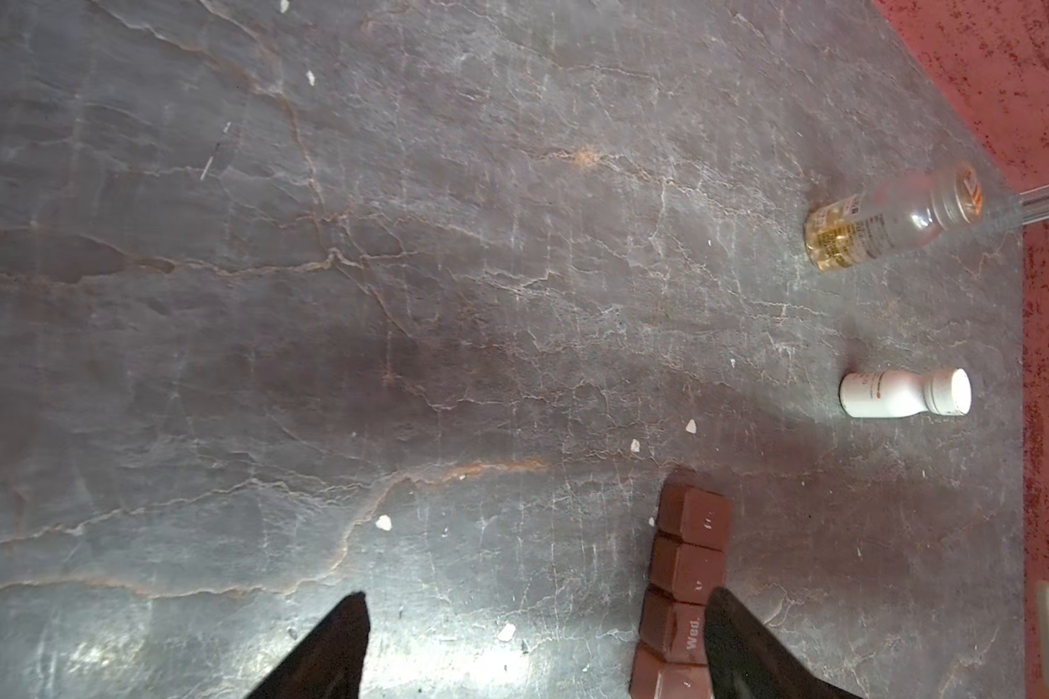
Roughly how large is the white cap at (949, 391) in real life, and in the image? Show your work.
Real size: about 3.2 cm
Edge pixels: (925, 391), (971, 391)
Apparent size = 971 - 925 = 46 px
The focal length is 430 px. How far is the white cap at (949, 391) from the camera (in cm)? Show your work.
Depth = focal length * real size / apparent size = 430 * 3.2 / 46 = 29.9 cm
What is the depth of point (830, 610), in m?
0.331
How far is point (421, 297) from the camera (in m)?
0.199
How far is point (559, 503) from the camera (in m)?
0.226
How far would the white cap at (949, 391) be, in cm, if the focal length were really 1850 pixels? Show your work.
Depth = focal length * real size / apparent size = 1850 * 3.2 / 46 = 128.7 cm
